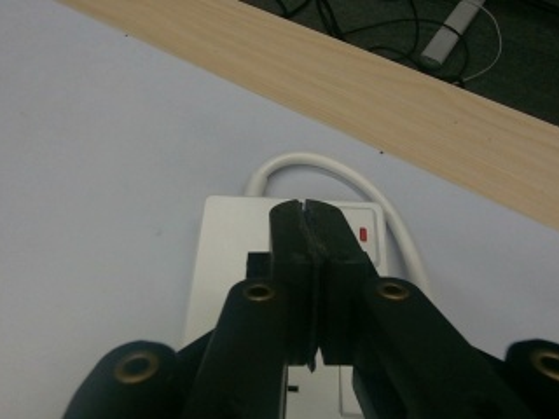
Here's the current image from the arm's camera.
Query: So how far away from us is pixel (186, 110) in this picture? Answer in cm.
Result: 23.5
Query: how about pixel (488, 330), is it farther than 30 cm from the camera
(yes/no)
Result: no
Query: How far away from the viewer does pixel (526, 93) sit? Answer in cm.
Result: 116.6
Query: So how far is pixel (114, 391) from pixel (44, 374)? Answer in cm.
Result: 14.6
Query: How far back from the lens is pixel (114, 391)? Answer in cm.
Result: 5.2
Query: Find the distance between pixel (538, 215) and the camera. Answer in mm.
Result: 234
